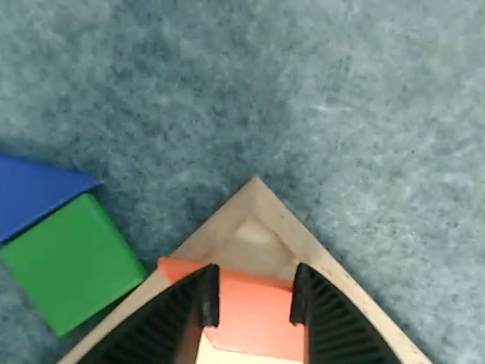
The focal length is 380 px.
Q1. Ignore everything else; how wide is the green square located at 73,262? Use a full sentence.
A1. The real width of the green square located at 73,262 is roughly 3.6 centimeters.

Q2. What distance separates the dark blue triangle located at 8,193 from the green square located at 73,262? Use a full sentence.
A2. The vector from the dark blue triangle located at 8,193 to the green square located at 73,262 has a length of 3.1 centimeters.

